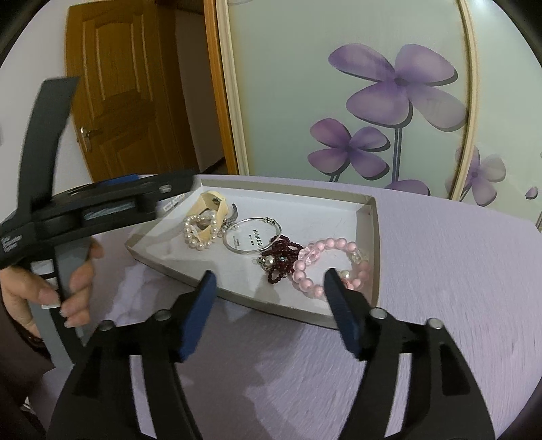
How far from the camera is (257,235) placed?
0.264 m

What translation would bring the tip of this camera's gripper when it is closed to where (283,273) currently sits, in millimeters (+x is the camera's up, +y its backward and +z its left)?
(-17, -72, -12)

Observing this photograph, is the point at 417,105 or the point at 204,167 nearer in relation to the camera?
the point at 417,105

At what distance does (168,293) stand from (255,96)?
2.108 feet

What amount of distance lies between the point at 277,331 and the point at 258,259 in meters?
0.086

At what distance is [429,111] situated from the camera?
43.5 centimetres

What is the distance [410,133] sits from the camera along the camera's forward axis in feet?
1.654

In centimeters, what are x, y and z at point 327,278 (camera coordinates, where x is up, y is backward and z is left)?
(-3.3, -11.1, -3.2)

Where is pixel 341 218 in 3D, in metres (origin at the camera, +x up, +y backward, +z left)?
(0.002, -0.274, -0.098)

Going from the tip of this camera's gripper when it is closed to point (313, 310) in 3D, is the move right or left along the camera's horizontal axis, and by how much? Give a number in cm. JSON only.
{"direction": "right", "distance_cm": 3.8}

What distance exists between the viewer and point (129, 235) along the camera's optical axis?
29.3 cm

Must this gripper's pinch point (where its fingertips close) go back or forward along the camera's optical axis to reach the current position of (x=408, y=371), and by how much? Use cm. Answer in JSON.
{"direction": "back", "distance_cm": 2.2}

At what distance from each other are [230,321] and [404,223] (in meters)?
0.259

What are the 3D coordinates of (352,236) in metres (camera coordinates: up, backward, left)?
(-0.020, -0.245, -0.102)

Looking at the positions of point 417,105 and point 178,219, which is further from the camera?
point 417,105

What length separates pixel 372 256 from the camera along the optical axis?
0.659ft

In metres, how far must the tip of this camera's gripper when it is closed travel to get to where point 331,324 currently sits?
0.070

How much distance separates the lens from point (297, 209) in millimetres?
302

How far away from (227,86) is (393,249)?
2.241ft

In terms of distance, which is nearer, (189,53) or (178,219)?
(178,219)

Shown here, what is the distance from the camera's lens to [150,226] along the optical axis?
10.81 inches

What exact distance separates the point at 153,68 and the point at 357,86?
60.57 inches

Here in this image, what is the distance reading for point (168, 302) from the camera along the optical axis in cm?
19.0

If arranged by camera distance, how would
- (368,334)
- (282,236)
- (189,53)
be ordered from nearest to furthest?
(368,334), (282,236), (189,53)

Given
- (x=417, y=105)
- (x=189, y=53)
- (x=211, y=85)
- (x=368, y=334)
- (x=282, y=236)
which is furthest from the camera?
(x=211, y=85)

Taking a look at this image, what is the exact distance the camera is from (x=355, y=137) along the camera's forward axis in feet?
1.926

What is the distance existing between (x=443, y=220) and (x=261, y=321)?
0.997 feet
